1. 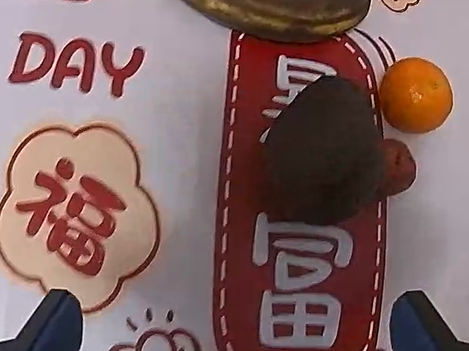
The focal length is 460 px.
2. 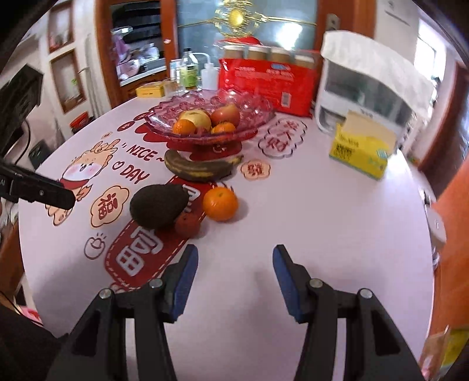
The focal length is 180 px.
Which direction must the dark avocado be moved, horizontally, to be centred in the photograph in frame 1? Left
